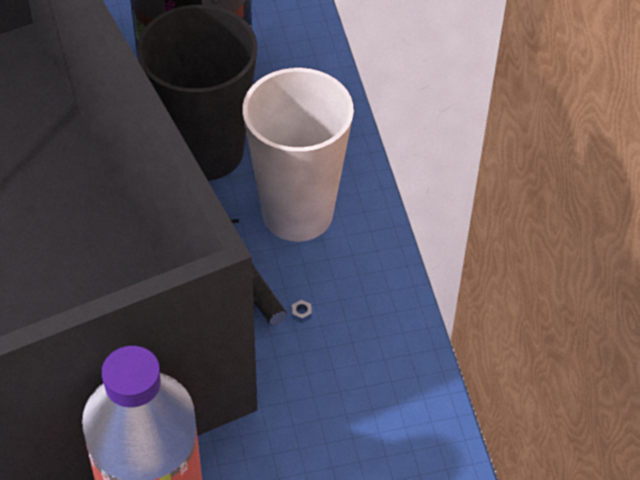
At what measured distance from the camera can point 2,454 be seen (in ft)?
2.729

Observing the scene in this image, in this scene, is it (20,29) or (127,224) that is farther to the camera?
(20,29)

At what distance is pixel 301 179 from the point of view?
3.111ft

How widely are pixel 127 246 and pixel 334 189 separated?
0.494ft

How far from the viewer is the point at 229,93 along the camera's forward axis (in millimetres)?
965

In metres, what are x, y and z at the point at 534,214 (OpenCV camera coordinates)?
(0.213, -0.025, 1.438)

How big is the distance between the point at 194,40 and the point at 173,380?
0.304 meters

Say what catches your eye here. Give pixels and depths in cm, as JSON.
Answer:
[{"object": "battery", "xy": [266, 300], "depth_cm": 96.9}, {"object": "bottle", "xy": [140, 422], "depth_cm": 77.0}]

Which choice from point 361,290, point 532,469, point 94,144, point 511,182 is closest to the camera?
point 361,290

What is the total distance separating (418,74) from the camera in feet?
7.142

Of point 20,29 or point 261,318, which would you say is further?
point 20,29

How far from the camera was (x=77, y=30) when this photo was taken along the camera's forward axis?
0.970m

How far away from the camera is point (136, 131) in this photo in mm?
910

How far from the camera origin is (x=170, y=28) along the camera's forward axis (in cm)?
100.3

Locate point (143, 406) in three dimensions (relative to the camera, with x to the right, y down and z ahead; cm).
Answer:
(-9.3, 8.8, 76.7)

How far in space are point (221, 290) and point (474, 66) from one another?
4.719ft

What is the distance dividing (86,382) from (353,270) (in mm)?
249

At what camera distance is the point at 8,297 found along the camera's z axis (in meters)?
0.980
